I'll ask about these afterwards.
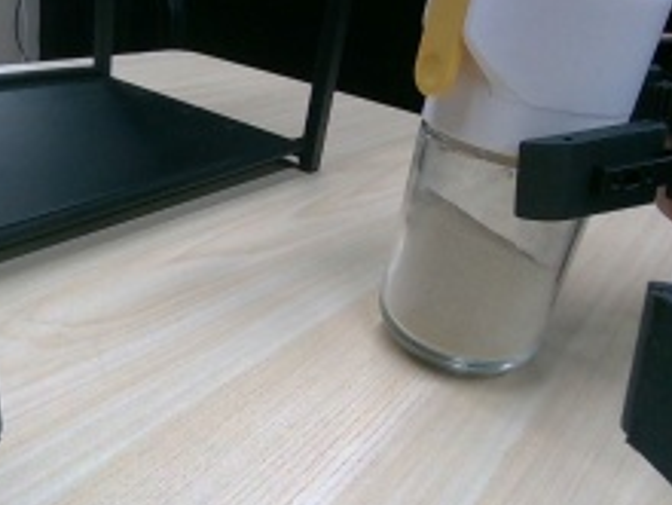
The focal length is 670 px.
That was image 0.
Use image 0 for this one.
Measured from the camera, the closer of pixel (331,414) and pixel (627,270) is pixel (331,414).
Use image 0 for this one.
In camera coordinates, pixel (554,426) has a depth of 21.5 centimetres.
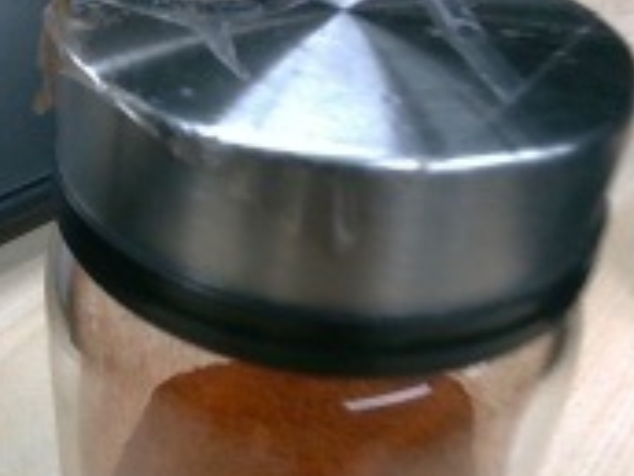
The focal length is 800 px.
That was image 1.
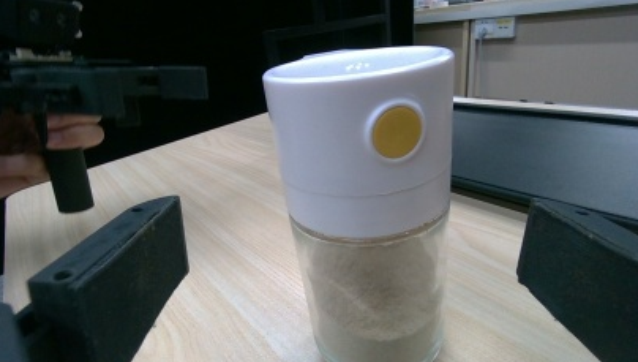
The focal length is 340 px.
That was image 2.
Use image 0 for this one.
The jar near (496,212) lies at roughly 19.8 centimetres from the camera.
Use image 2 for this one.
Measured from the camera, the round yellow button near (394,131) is 8.5 centimetres away.
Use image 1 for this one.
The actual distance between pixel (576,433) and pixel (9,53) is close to 23.5 centimetres.
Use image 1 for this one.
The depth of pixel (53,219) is 22.2 centimetres.
